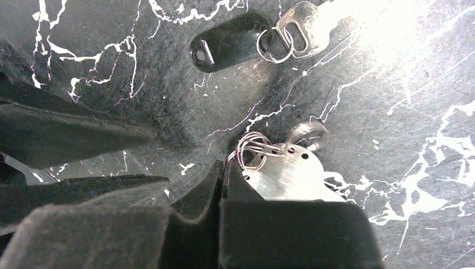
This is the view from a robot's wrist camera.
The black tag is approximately 22 mm in width.
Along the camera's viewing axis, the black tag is 130 mm out.
